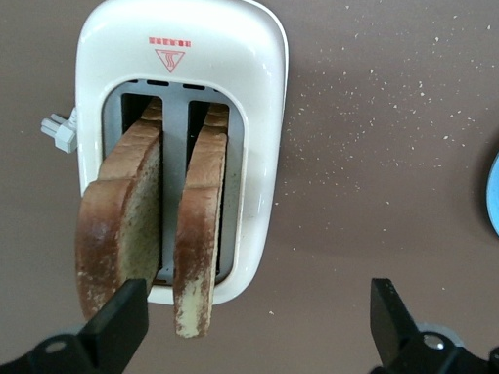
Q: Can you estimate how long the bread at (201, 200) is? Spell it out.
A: five inches
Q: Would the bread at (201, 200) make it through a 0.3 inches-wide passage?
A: no
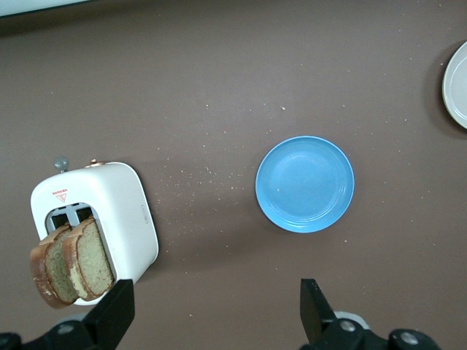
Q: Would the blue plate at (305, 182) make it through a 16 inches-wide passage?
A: yes
